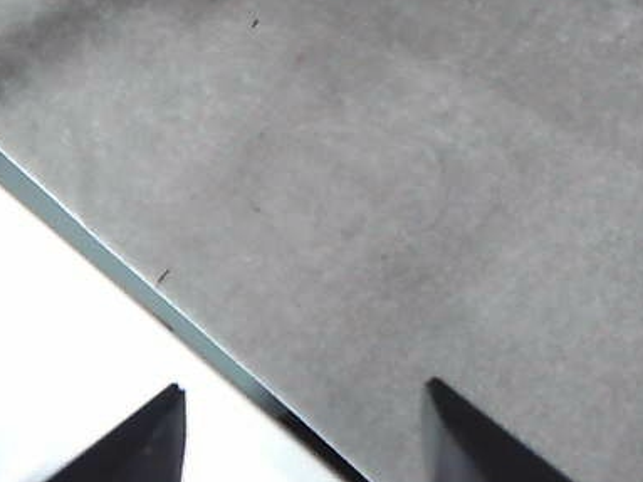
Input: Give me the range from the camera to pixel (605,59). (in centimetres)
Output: 34.7 centimetres
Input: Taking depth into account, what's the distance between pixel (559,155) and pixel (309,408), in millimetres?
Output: 157 millimetres
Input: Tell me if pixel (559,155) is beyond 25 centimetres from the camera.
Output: Yes
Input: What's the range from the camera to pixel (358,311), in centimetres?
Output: 34.3 centimetres
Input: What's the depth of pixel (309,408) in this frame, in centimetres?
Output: 33.5 centimetres
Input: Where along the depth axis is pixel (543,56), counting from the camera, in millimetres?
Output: 359 millimetres
